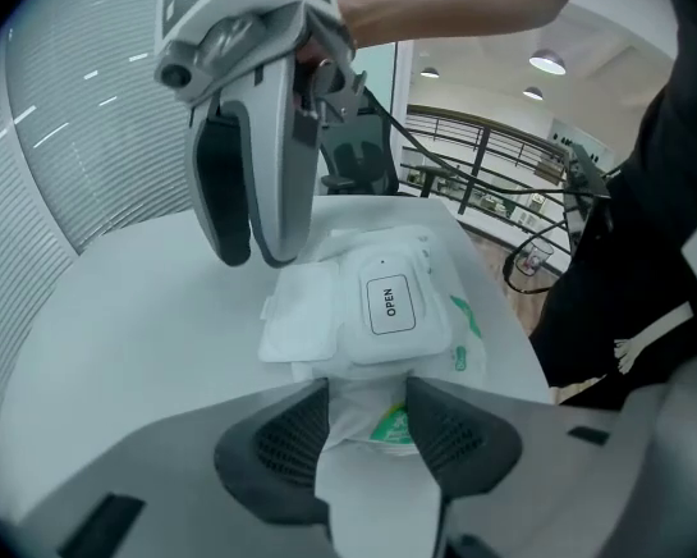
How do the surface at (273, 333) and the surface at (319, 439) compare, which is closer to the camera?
The surface at (319, 439).
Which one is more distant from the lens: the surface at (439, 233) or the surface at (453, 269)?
The surface at (439, 233).
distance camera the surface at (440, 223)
Approximately 288 mm.
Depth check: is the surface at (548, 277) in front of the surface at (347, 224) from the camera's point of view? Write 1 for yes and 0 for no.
0
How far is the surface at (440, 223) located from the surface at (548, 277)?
Approximately 1735 mm.
